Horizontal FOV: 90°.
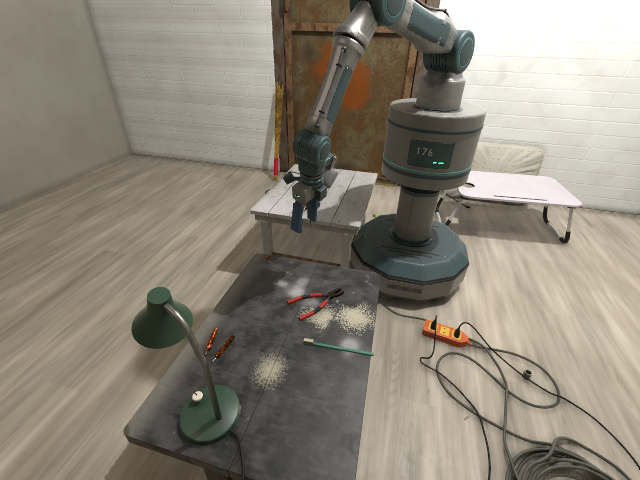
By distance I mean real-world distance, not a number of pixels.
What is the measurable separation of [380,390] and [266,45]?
2.21m

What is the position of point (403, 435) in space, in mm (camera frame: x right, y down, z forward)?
(244, 571, 939)

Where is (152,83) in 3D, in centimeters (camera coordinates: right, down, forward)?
(-132.6, -123.9, 254.6)

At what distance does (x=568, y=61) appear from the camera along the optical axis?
5.942 ft

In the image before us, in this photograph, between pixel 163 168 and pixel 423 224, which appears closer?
pixel 423 224

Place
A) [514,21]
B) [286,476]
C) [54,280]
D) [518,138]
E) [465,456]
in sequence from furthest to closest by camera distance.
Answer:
[518,138], [514,21], [54,280], [465,456], [286,476]

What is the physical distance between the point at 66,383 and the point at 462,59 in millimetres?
1656

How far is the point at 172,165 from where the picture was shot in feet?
8.98

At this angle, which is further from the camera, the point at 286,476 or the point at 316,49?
the point at 316,49

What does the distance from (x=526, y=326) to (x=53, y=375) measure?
1745 millimetres

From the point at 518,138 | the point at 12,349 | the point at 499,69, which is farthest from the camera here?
the point at 518,138

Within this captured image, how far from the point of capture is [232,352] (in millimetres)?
826

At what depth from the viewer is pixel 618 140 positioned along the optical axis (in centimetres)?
194.2

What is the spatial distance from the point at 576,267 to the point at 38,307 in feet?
8.19

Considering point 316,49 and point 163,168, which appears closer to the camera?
point 316,49

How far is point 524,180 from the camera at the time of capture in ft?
6.19

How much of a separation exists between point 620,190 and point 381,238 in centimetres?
180.0

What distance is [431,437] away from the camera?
0.94 m

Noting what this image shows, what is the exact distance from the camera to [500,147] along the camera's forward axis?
82.18 inches

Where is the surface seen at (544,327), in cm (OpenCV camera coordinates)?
(90.4, 35.2, 129.6)

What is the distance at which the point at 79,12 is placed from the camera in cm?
231.0

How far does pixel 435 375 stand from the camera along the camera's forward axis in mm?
1105

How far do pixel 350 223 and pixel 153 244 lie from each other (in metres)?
1.12
